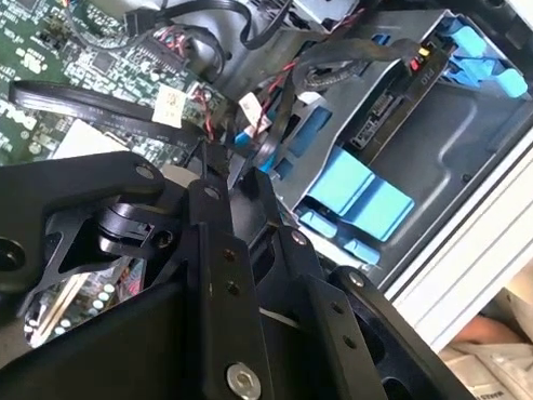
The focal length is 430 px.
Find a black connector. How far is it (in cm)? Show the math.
Position in the image: (142, 21)
Endpoints: (126, 25), (157, 19)
Apparent size = sqrt((157 - 126)**2 + (25 - 19)**2) = 32 px
Physical size ~ 2.0 cm
Distance = focal length * physical size / apparent size = 430 * 2.0 / 32 = 26.9 cm
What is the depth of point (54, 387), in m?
0.058
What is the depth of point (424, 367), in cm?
9.1
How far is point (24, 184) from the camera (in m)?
0.084
